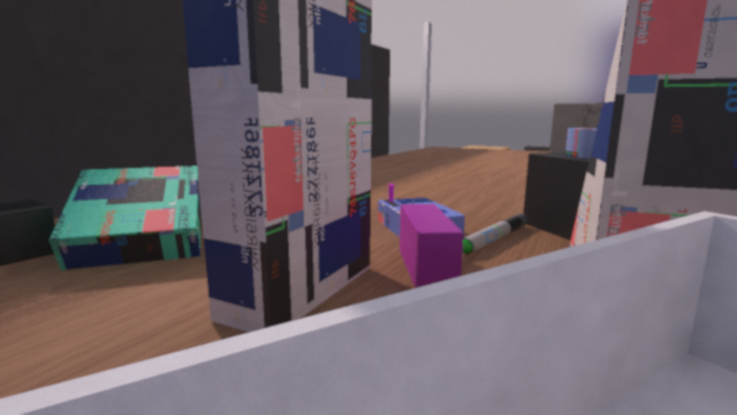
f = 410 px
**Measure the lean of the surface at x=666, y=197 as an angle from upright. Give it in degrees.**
0

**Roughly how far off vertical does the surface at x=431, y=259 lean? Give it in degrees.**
0

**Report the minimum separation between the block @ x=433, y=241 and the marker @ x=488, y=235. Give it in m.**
0.009

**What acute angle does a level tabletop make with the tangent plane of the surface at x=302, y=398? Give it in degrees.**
90

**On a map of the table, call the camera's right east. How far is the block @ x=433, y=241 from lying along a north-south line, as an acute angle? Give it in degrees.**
3

